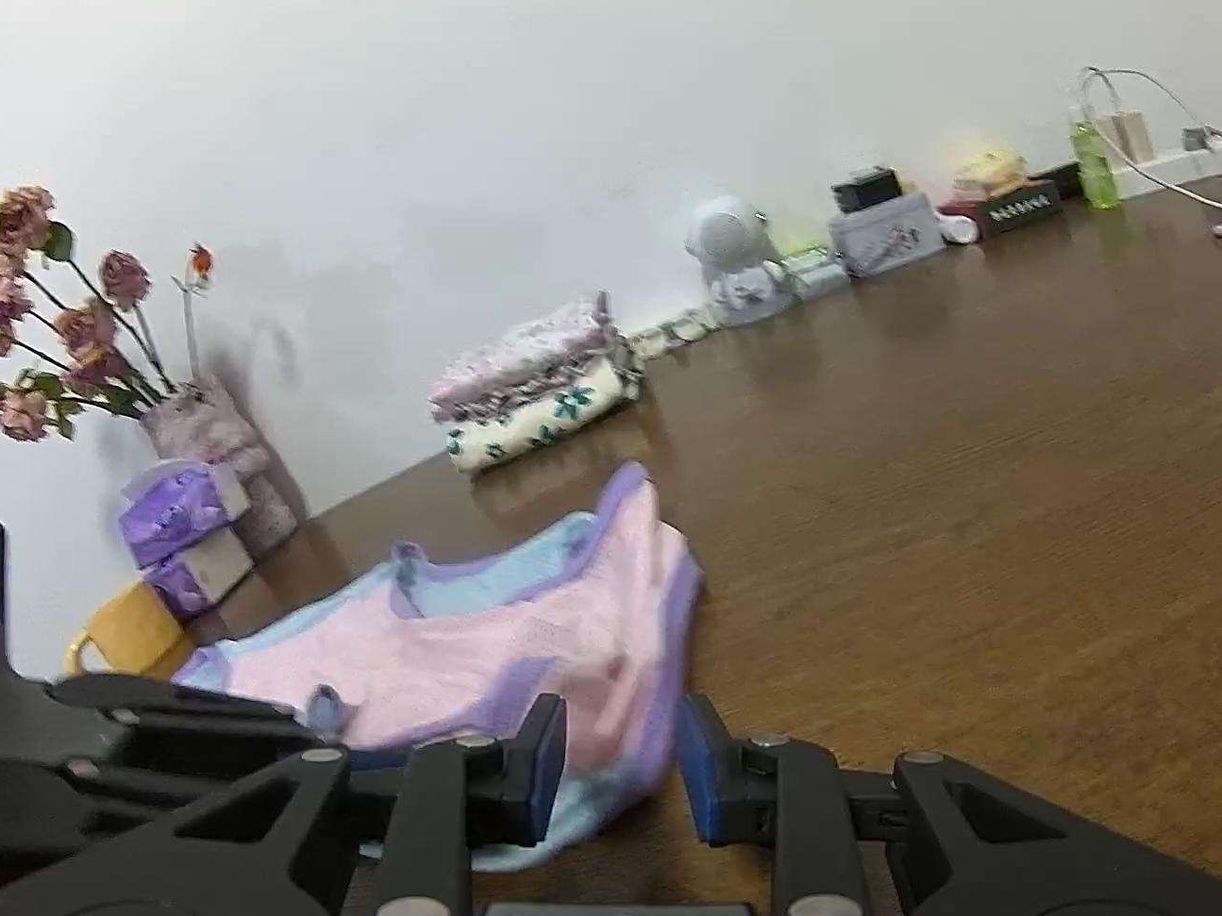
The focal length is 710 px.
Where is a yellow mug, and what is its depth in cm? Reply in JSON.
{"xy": [132, 631], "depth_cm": 60.5}
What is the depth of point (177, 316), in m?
0.795
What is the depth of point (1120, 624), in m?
0.147
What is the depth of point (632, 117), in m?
0.665
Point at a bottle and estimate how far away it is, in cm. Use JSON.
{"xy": [1092, 154], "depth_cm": 49.8}
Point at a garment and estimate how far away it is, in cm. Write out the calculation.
Location: (478, 443)
Edge pixels: (451, 458), (632, 374)
Span in the image = √((632 − 451)² + (458 − 374)²) = 200 px
Actual span ≈ 16.9 cm
Distance = focal length × actual span ÷ span in the image = 710 × 16.9 ÷ 200 = 60.0 cm
